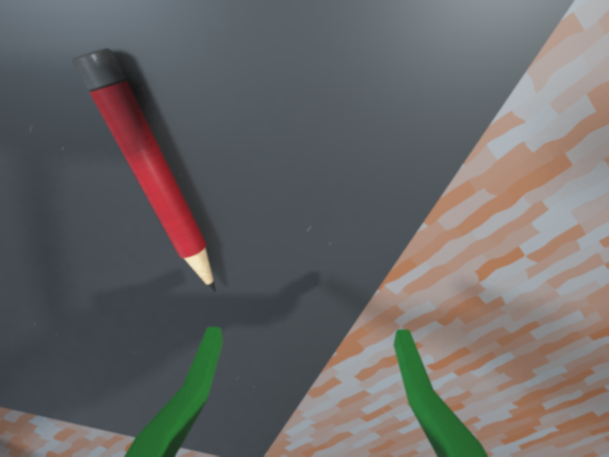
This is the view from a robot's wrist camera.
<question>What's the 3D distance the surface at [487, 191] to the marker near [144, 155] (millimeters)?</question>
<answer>Roughly 176 mm in a straight line.</answer>
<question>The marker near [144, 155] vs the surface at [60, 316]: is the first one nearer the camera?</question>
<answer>Yep.</answer>
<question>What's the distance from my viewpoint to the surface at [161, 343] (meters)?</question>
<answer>The camera is 0.256 m from the surface at [161, 343].</answer>
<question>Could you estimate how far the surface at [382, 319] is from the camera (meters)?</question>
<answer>Estimated at 0.238 m.</answer>
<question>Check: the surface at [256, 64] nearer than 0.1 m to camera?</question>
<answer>Nope.</answer>
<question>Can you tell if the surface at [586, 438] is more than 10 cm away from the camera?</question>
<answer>Yep.</answer>
